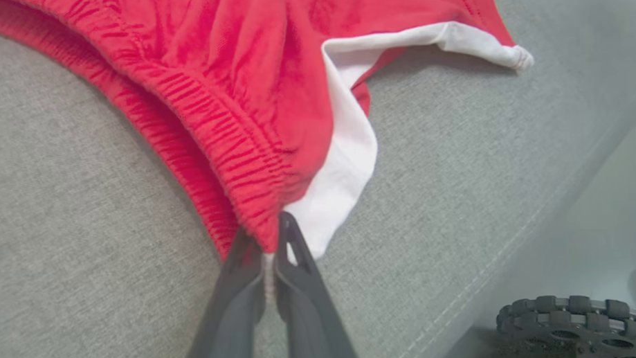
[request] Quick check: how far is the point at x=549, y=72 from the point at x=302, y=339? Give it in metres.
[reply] Straight line: 0.27 m.
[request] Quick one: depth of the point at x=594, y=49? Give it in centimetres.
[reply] Roughly 29 cm.
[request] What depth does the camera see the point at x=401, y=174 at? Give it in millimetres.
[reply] 171 mm or so.
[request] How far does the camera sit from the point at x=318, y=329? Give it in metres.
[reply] Its depth is about 0.07 m.
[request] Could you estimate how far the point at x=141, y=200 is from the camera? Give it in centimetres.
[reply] Roughly 12 cm.
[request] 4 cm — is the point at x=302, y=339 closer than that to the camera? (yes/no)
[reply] No.
